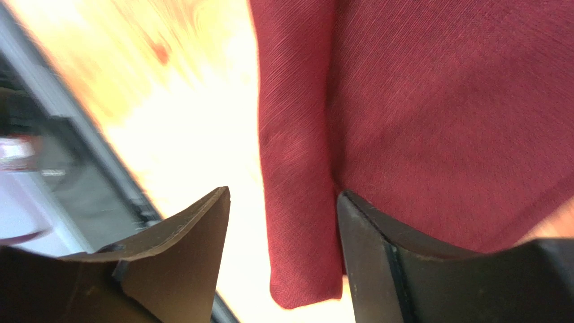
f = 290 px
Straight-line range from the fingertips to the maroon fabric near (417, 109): 90 millimeters.
